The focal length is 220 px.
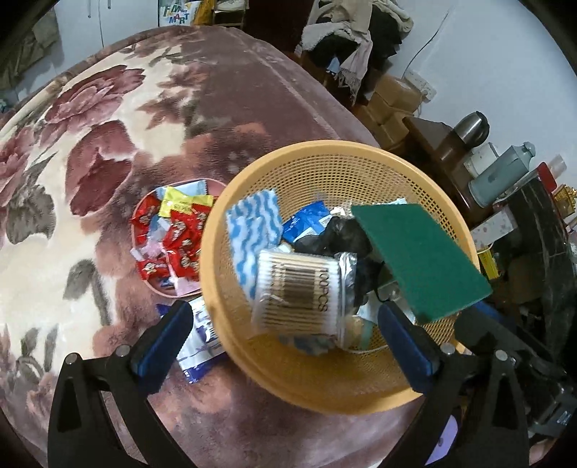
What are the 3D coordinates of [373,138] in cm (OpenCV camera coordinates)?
(21.0, -25.1, 47.7)

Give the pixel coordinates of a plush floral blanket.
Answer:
(89, 161)

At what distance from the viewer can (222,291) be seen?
165 mm

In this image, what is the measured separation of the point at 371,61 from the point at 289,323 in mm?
1501

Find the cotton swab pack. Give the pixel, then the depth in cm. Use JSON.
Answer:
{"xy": [299, 287], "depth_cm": 18.3}

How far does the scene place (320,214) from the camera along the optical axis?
279mm

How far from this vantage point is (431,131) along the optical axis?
773 millimetres

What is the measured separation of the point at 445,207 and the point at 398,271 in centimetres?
12.6

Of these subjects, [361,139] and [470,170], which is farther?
[470,170]

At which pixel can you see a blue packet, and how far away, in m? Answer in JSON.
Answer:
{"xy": [308, 224], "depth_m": 0.269}

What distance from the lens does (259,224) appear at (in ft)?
0.673

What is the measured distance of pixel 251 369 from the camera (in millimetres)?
132

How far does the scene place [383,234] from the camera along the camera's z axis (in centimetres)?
19.3

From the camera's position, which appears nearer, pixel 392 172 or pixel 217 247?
pixel 217 247

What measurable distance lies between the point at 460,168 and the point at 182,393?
1.135 metres

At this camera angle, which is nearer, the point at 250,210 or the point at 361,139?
the point at 250,210

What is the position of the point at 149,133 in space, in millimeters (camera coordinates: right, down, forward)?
(-250, -195, 310)

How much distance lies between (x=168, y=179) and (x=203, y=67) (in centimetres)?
40.0

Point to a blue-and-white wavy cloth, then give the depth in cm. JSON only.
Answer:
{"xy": [254, 230], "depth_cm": 20.2}

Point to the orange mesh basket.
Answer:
[252, 359]

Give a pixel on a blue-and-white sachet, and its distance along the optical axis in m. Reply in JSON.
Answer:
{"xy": [202, 342], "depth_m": 0.204}

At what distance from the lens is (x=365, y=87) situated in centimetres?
117.2

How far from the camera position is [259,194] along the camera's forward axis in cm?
23.0
